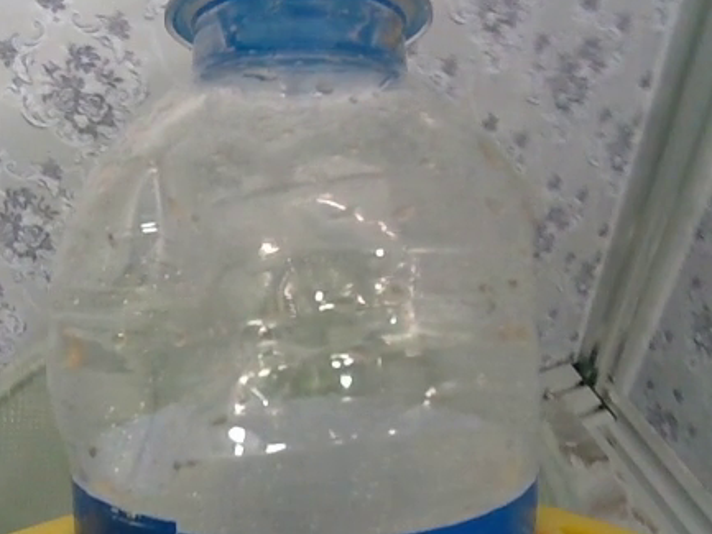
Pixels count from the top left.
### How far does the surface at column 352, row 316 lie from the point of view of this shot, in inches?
3 inches

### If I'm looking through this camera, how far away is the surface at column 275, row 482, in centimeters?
6 centimeters

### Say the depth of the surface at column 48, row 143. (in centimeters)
32 centimeters

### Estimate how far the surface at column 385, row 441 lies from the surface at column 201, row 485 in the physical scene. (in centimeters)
2 centimeters

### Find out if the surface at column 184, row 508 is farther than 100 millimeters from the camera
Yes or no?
no

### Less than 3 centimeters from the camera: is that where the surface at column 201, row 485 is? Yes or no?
no

